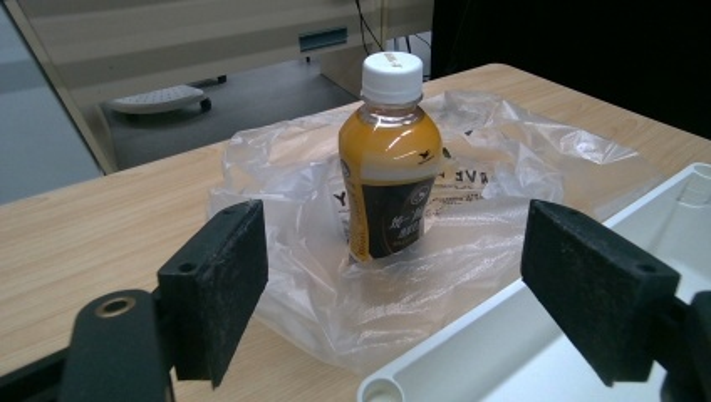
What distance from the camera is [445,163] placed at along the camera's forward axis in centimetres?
35.2

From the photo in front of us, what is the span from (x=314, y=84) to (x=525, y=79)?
63.86 inches

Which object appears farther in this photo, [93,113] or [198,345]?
[93,113]

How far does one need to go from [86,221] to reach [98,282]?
0.084m

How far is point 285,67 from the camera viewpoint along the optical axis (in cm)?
225.0

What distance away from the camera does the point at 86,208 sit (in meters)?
0.351

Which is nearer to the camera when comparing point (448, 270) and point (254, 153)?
point (448, 270)

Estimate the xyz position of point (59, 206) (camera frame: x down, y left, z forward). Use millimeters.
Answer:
(5, 290, 353)

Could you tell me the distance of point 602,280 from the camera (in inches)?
2.81

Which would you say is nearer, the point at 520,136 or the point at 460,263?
the point at 460,263

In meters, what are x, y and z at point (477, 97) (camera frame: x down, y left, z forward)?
(-0.094, -0.109, 0.328)

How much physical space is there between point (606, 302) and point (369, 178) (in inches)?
5.23

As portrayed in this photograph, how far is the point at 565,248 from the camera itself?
0.082 metres

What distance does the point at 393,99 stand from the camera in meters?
0.177

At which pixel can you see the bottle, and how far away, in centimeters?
(389, 168), 18.8 centimeters

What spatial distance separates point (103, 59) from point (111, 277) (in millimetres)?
1145

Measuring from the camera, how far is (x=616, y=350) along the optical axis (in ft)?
0.226

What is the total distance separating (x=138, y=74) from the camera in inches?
47.27
